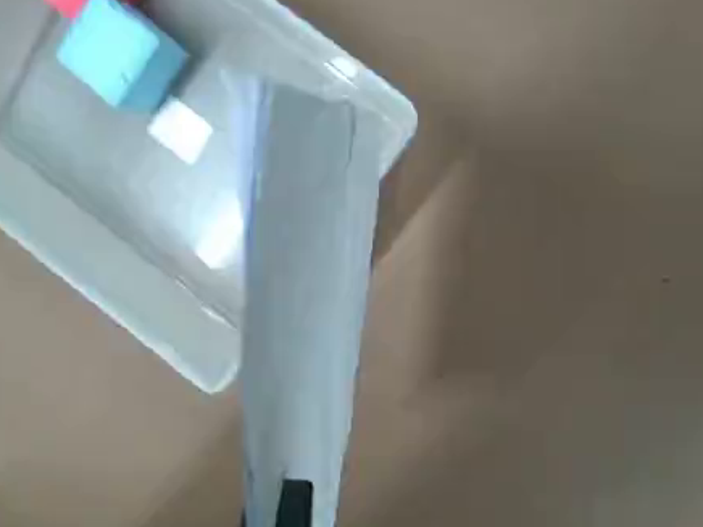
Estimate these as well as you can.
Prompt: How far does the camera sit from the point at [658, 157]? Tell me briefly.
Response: Close to 46.6 centimetres.

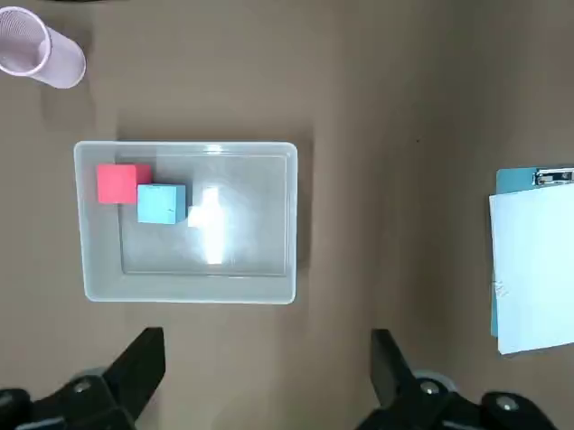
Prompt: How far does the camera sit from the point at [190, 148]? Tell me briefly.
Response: Close to 56.0 centimetres.

